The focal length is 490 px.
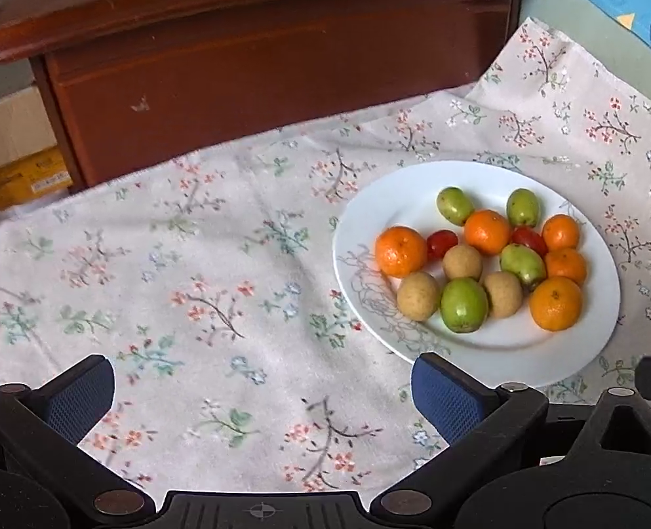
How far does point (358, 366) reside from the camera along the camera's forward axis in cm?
28.5

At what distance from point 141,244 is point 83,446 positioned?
16.1 cm

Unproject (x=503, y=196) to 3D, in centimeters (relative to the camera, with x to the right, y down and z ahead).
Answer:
(14.4, -5.3, 37.5)

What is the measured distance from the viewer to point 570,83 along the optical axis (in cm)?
41.1

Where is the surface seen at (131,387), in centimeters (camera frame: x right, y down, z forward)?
(-11.3, 7.5, 26.8)

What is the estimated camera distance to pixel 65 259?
1.099ft

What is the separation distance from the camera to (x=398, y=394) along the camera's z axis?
272 mm

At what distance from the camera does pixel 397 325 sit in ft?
0.944

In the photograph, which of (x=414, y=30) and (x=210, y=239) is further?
(x=414, y=30)

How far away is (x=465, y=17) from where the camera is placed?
0.416m

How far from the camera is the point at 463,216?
345mm

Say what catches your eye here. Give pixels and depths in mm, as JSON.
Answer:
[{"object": "floral cloth", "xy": [165, 286], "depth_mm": 322}, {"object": "cardboard box", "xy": [7, 146], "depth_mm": 429}, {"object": "dark wooden cabinet", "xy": [276, 50], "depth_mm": 369}, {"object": "white plate", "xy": [584, 333], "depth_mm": 282}]

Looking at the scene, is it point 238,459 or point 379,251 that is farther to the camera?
point 379,251

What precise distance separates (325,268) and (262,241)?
1.97 inches

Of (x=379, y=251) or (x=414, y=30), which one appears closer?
(x=379, y=251)

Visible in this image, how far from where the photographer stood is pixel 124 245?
345mm

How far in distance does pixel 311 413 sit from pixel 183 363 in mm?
83
